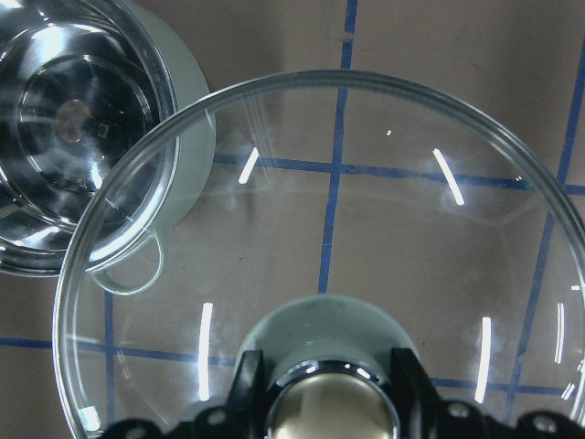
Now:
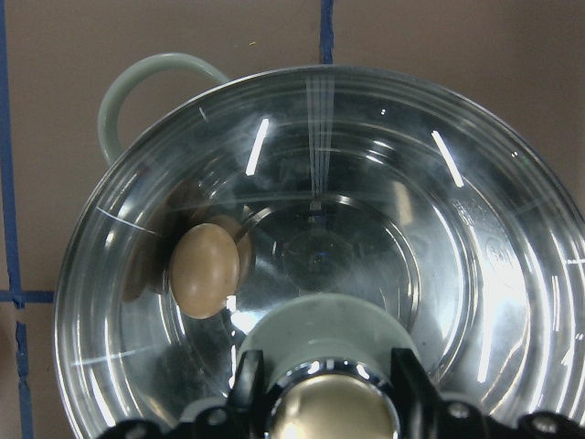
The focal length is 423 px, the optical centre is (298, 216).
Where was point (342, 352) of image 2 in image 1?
moved
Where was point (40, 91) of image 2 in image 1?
out of view
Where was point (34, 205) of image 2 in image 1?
out of view
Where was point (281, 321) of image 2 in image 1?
moved
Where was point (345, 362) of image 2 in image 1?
moved
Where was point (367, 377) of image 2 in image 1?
moved
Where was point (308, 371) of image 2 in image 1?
moved
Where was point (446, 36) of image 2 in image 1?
out of view
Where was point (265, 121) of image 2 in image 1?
out of view
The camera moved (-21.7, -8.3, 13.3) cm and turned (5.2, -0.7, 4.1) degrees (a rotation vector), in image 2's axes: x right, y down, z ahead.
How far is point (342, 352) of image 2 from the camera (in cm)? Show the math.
Same point in image 1: it moved, so can't triangulate
Depth ≈ 13.4 cm
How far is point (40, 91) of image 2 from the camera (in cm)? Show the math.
Same point in image 1: out of view, so can't triangulate
Depth ≈ 31.4 cm
